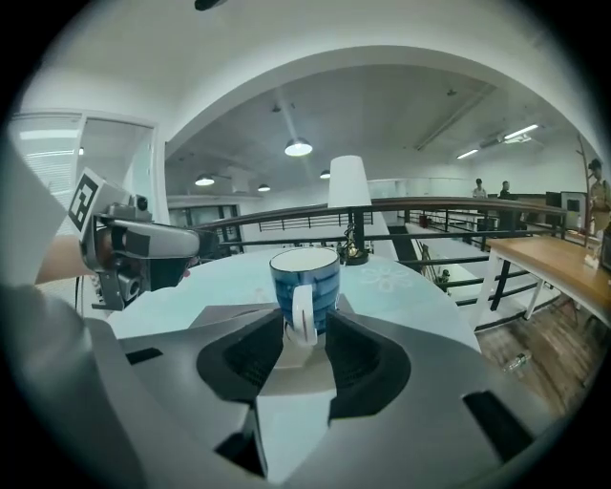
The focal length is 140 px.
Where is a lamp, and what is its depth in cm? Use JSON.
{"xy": [298, 146], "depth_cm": 223.0}
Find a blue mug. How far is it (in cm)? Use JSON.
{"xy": [304, 274], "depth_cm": 12.1}
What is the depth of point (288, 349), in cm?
13.4
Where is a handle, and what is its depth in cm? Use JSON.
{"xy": [304, 327], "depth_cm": 10.0}
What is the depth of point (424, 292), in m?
0.274
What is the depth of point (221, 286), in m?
0.433
